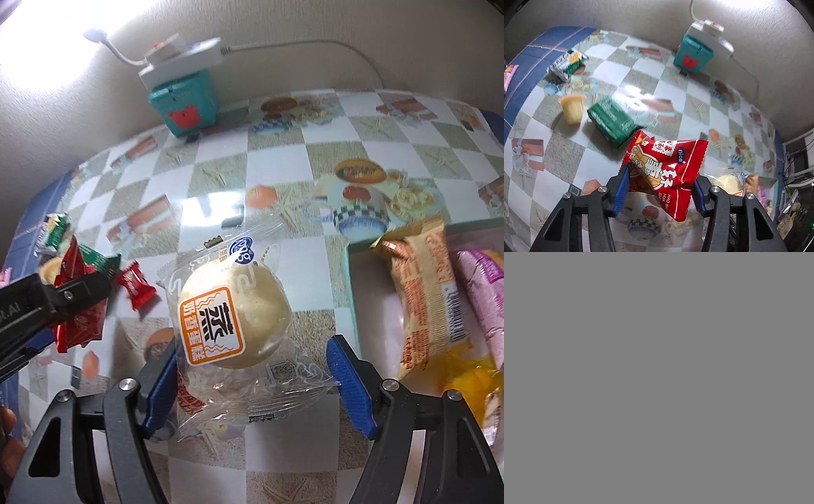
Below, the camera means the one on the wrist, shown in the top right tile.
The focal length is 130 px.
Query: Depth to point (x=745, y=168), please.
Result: 24.9 centimeters
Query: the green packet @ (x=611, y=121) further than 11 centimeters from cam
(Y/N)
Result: Y
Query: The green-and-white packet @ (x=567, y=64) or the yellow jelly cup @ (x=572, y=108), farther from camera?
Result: The green-and-white packet
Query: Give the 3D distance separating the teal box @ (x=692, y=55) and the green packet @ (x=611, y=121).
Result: 23.5 centimeters
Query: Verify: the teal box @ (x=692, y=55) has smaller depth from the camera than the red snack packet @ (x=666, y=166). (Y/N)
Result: N
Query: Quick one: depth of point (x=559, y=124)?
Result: 15.3 centimeters
